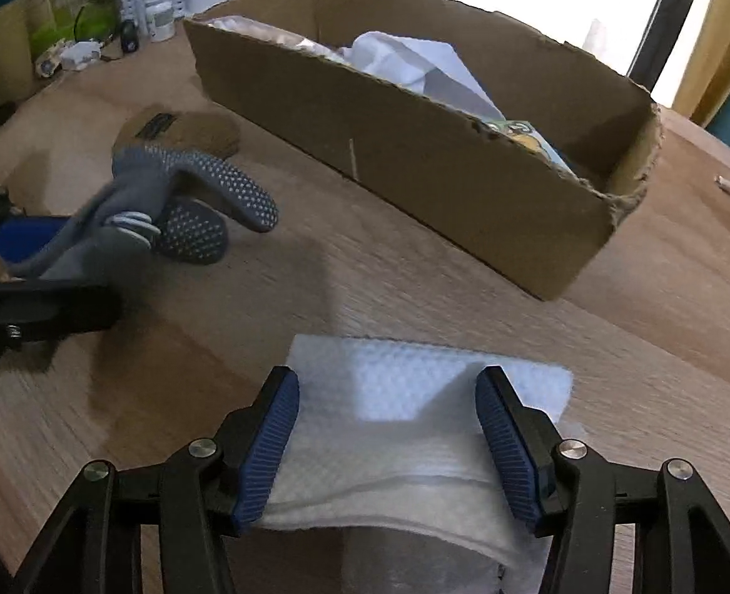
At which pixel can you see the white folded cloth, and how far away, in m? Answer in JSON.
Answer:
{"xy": [423, 426], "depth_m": 0.114}

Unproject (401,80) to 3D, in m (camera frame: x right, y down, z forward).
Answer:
(0.020, -0.122, 0.193)

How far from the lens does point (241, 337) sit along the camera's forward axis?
0.465 feet

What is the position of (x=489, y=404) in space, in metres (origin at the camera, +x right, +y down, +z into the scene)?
(0.034, 0.030, 0.102)

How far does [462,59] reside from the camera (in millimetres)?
209

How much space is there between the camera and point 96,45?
27.2cm

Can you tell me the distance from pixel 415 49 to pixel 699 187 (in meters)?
0.253

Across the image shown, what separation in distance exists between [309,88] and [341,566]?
0.181 meters

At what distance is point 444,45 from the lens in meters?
0.199

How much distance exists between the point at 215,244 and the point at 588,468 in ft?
0.498

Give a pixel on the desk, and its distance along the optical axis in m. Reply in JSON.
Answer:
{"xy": [672, 363], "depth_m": 0.138}

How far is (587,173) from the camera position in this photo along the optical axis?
19.8 centimetres

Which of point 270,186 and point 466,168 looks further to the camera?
point 270,186

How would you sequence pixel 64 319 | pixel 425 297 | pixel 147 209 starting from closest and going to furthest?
1. pixel 64 319
2. pixel 147 209
3. pixel 425 297

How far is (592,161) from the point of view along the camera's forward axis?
194 mm

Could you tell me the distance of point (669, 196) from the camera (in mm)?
204

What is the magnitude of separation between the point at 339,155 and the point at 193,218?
0.076m

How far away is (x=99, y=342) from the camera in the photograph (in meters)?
0.135

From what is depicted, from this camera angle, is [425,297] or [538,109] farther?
[538,109]
